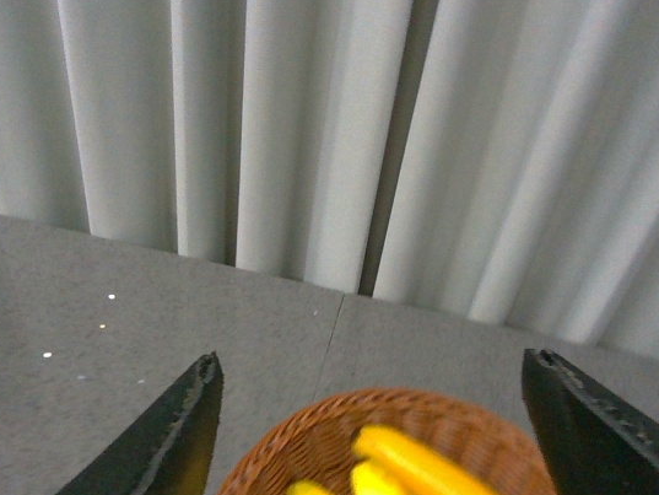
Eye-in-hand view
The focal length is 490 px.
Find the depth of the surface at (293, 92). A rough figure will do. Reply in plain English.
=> The camera is 506 mm from the surface at (293, 92).
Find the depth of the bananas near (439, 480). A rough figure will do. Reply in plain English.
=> The camera is 333 mm from the bananas near (439, 480).
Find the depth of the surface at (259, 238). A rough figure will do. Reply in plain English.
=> The camera is 585 mm from the surface at (259, 238).
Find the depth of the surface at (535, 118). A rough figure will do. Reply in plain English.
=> The camera is 471 mm from the surface at (535, 118).
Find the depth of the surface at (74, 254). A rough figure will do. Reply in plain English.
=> The camera is 578 mm from the surface at (74, 254).
